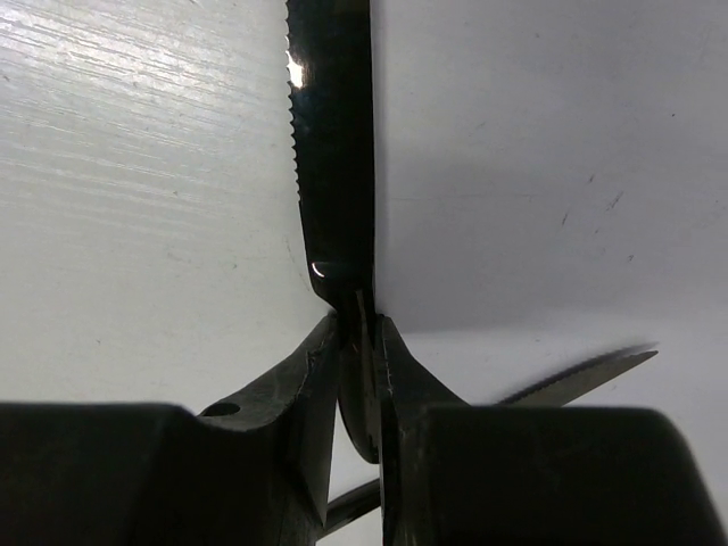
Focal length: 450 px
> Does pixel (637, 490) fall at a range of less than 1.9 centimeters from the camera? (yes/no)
No.
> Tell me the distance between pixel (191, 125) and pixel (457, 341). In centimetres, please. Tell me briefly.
Straight-line distance, pixel (191, 125) to pixel (457, 341): 10.7 centimeters.
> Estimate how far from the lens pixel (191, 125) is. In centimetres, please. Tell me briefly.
Pixel (191, 125) is at a depth of 10.5 centimeters.
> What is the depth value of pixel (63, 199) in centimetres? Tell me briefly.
Measured from the camera, pixel (63, 199) is 11.6 centimeters away.
